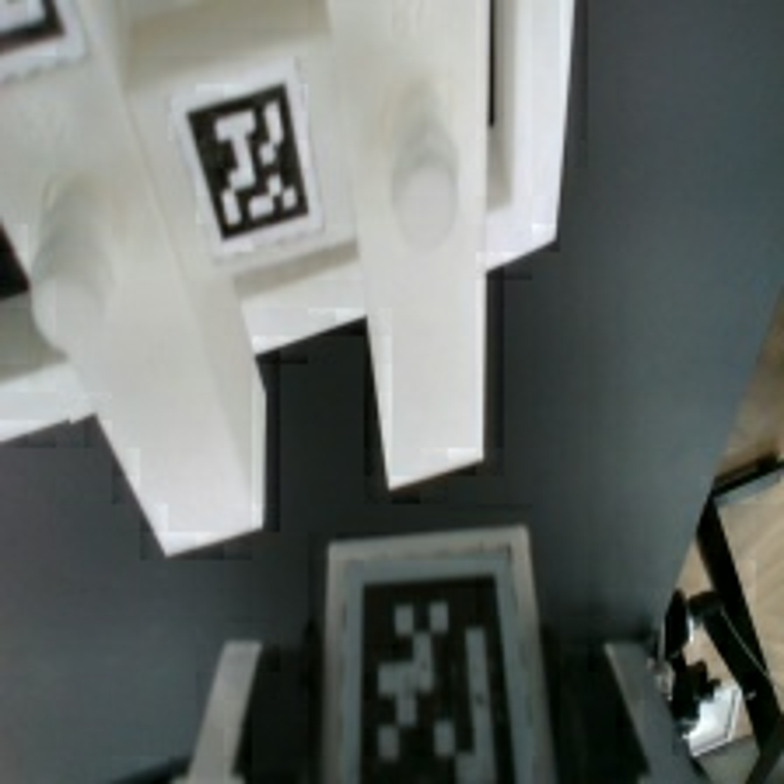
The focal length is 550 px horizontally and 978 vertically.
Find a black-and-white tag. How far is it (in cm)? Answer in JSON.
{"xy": [246, 145], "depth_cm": 11.6}
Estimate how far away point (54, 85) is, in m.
0.10
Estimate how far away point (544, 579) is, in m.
0.47
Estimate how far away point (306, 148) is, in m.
0.12
